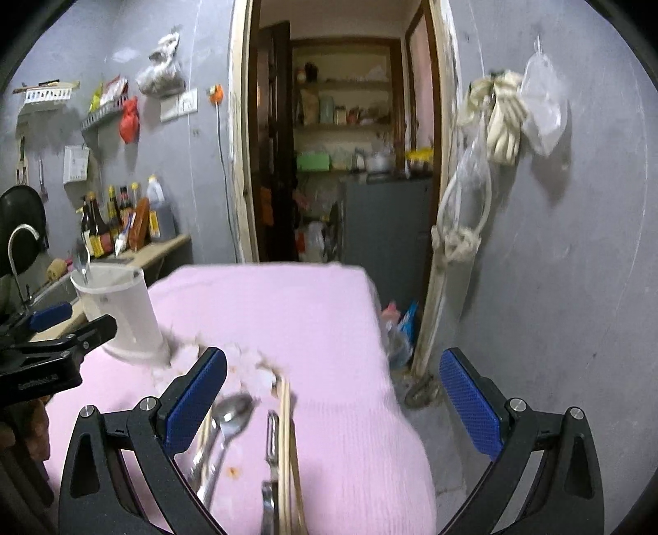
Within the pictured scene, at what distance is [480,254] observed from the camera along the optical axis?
30.06 inches

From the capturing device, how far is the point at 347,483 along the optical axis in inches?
6.30

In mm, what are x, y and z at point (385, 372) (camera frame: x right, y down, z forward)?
(69, 118, 297)

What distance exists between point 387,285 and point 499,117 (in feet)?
3.25

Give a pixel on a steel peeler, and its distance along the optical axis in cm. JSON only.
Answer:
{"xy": [272, 440], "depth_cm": 19.2}

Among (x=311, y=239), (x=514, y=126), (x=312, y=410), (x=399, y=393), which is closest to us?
(x=312, y=410)

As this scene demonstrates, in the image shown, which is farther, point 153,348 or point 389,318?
point 389,318

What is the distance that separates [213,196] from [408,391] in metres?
1.15

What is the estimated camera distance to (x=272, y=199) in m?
1.55

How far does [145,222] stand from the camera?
0.72 m

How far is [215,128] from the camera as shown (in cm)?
68.0

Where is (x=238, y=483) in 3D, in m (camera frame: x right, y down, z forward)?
(-0.080, 0.177, 0.153)

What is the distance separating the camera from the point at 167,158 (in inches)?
28.28

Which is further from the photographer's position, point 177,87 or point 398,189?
point 398,189

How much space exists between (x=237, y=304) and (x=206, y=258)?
57.8 cm

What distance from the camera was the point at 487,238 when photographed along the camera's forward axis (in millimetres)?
710

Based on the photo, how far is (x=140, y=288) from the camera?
24.8 cm

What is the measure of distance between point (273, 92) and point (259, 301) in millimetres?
1487
